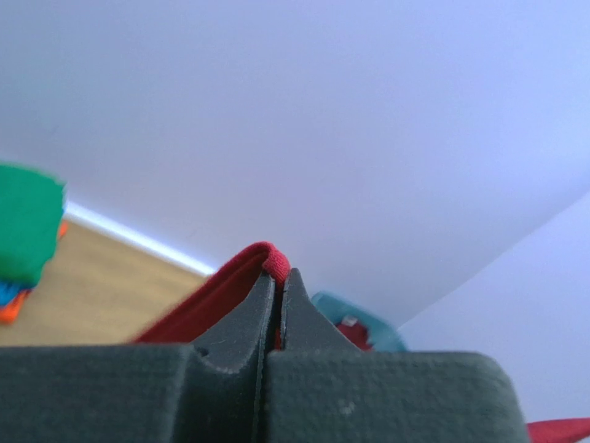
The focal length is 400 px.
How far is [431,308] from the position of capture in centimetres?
112.0

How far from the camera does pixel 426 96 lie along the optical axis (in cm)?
72.1

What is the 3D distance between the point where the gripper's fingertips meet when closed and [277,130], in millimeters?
602

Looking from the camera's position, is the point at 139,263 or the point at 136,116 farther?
the point at 139,263

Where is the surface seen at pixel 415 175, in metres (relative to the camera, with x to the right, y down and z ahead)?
(0.252, -0.097, 0.830)

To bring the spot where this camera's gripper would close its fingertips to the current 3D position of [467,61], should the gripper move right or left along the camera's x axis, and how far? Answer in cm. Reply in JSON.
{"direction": "right", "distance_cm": 30.3}

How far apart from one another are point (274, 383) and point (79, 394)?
15 mm

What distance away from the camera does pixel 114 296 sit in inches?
26.48

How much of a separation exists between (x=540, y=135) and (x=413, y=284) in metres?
0.46

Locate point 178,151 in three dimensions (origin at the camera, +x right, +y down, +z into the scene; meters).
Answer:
(-0.208, -0.126, 0.718)

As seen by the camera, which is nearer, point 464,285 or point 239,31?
point 239,31

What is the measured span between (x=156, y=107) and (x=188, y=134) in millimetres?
68

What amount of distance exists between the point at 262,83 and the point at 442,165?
16.08 inches

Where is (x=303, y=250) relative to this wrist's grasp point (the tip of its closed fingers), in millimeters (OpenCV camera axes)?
(23, 45, 769)

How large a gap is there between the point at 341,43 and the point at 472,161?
386 millimetres

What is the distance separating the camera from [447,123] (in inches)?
30.00

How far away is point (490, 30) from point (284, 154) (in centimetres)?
40.7

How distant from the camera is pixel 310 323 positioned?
9.0cm

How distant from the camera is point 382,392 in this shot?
31 mm

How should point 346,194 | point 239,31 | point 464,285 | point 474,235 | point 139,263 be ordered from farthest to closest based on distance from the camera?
point 464,285, point 474,235, point 346,194, point 139,263, point 239,31

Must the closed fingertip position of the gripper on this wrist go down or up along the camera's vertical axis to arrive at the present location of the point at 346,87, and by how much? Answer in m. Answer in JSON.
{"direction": "up", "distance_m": 0.251}

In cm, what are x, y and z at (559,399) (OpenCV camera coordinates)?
(54.5, 36.6, 80.3)

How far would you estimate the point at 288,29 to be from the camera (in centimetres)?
61.3

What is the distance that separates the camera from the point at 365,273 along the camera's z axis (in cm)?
99.8

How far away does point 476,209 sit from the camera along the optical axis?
0.92 m

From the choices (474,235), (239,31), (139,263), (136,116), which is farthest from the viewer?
(474,235)

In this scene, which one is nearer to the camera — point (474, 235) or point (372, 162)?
point (372, 162)
